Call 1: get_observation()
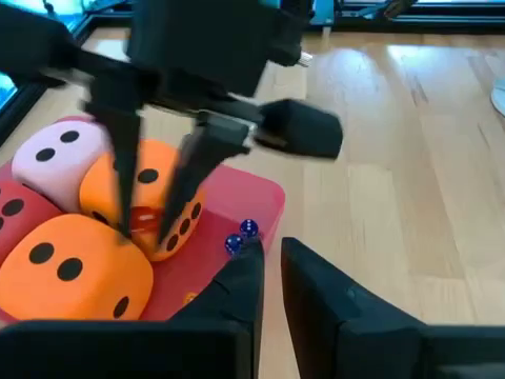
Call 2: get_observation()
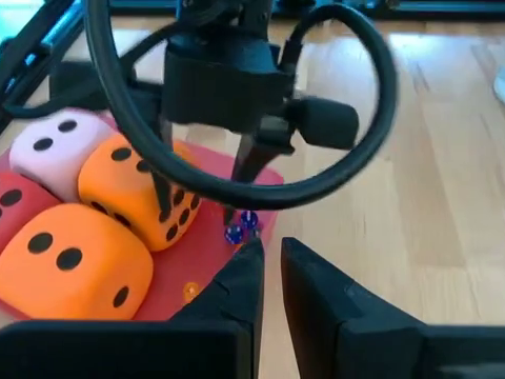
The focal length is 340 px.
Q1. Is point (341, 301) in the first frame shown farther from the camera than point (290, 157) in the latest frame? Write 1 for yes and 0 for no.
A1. 0

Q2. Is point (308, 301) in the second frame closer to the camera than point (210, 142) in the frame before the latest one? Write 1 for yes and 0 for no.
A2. 1

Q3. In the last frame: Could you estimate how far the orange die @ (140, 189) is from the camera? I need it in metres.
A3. 0.248

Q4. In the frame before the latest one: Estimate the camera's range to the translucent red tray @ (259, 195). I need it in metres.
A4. 0.348

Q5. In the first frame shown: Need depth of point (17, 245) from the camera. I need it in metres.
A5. 0.225

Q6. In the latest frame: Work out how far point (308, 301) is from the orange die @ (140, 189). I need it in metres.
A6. 0.199

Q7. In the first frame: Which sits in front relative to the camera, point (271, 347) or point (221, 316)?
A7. point (221, 316)

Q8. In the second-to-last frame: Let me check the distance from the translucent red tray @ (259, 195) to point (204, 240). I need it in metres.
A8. 0.073

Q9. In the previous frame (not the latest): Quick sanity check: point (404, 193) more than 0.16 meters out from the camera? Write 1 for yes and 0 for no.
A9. 1

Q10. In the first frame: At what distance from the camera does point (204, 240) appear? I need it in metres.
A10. 0.320

